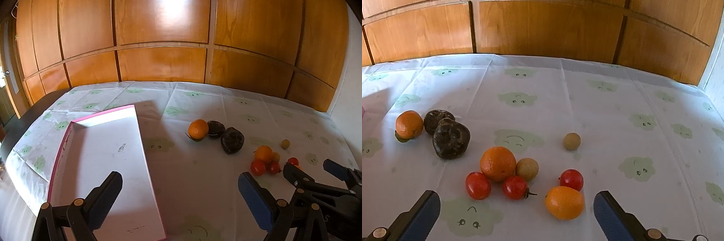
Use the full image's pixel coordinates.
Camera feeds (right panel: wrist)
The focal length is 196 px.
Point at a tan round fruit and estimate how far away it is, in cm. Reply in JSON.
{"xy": [527, 169], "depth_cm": 21.4}
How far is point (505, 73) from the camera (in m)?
0.398
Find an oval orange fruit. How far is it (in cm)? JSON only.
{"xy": [564, 203], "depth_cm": 17.5}
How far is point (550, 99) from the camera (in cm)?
33.8
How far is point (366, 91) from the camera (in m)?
0.360
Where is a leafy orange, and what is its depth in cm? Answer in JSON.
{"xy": [409, 124], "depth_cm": 23.8}
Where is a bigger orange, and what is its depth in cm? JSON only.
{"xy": [497, 163], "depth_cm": 20.3}
